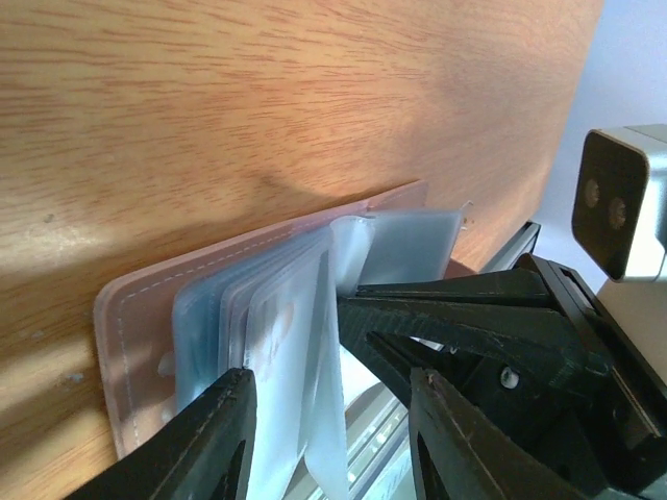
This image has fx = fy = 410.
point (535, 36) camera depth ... 0.28 metres
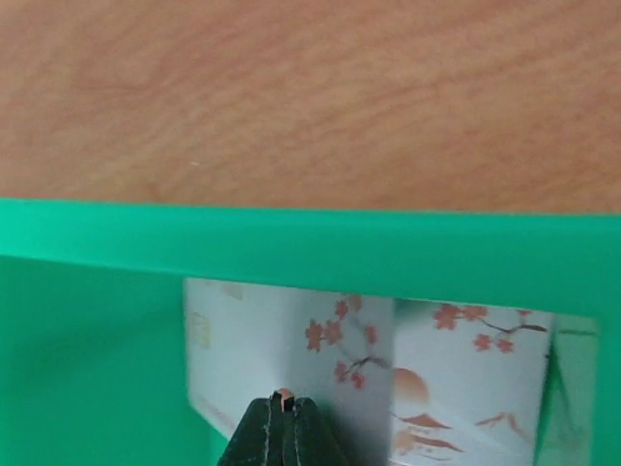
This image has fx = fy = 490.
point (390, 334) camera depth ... 0.12 metres
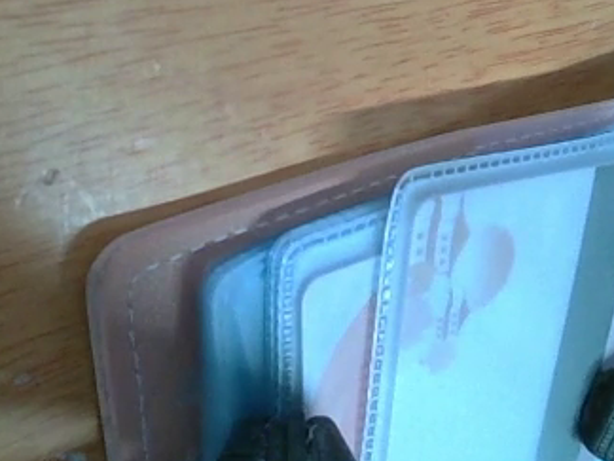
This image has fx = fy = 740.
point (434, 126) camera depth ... 0.11 metres
